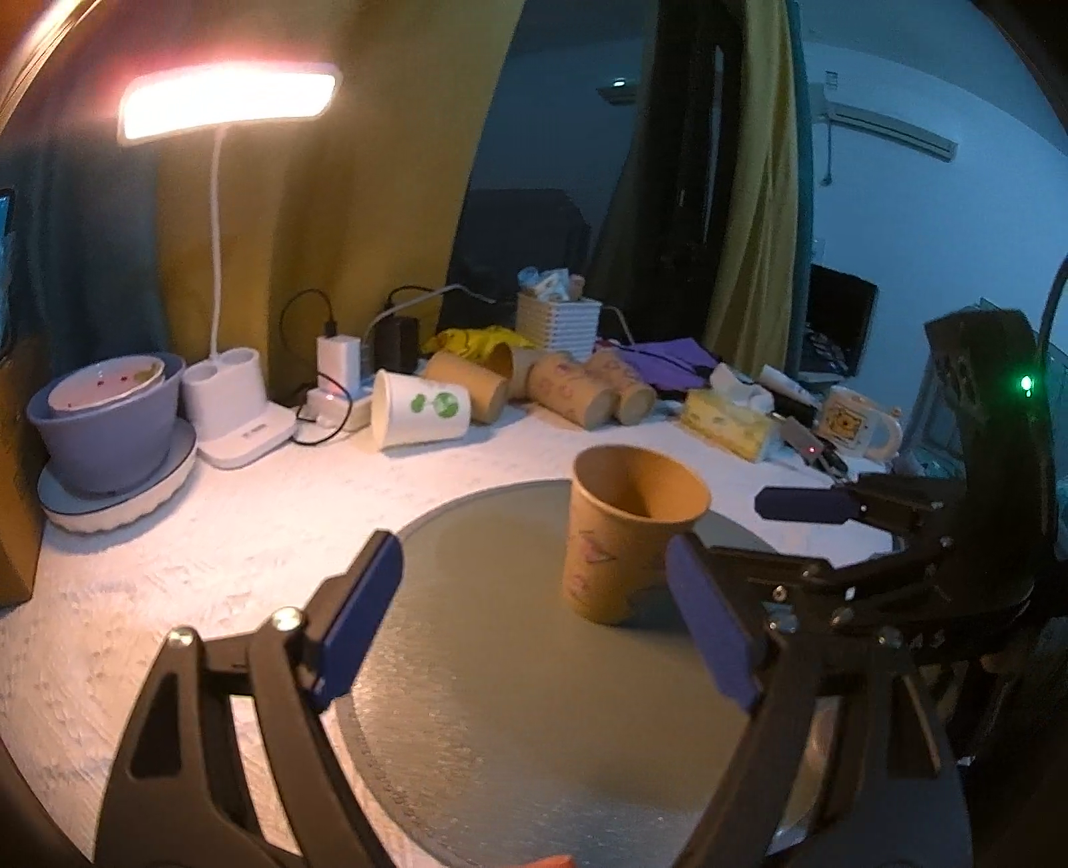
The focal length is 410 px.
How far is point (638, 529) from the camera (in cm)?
17.8
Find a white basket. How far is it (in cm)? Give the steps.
Location: (561, 326)
Opposite edges: (516, 323), (597, 331)
Size in the image = √((597 − 516)² + (331 − 323)²) = 81 px
True size ≈ 12.4 cm
Depth = focal length × true size / size in the image = 410 × 12.4 / 81 = 62.8 cm
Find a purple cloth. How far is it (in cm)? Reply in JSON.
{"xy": [673, 366], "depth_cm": 63.9}
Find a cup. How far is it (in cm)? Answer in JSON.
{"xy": [635, 499], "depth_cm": 24.1}
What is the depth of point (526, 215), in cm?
98.4
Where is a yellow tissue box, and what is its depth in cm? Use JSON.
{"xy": [743, 432], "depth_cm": 43.8}
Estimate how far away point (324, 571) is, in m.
0.221
